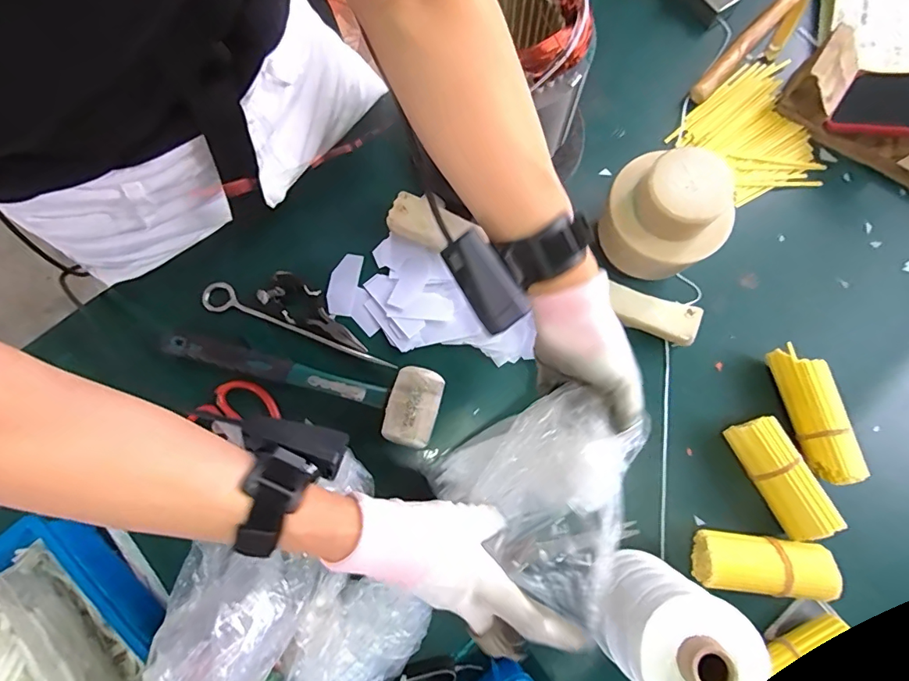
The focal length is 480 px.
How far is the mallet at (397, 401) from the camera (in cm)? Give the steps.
Endpoints: (160, 345), (437, 414)
Real size ≈ 28.2 cm
Size in the image = √((437 − 160)² + (414 − 345)²) = 285 px
Depth = focal length × real size / size in the image = 480 × 28.2 / 285 = 47.5 cm
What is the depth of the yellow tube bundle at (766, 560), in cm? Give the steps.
Endpoints: (690, 556), (841, 575)
Real size ≈ 13.7 cm
Size in the image = √((841 − 690)² + (575 − 556)²) = 152 px
Depth = focal length × real size / size in the image = 480 × 13.7 / 152 = 43.3 cm
